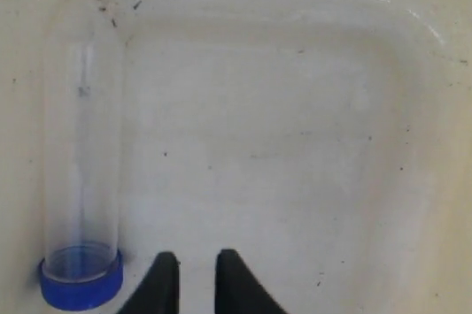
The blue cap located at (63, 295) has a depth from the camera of 176 mm.
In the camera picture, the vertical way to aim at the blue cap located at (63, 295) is down.
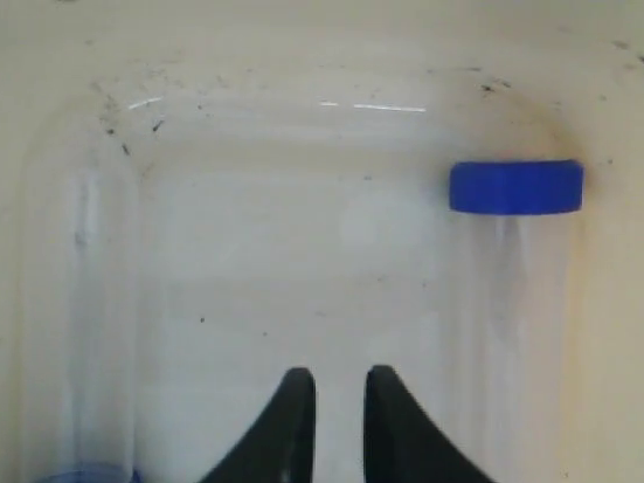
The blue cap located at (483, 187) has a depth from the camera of 152 mm.
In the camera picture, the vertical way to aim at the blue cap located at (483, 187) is up.
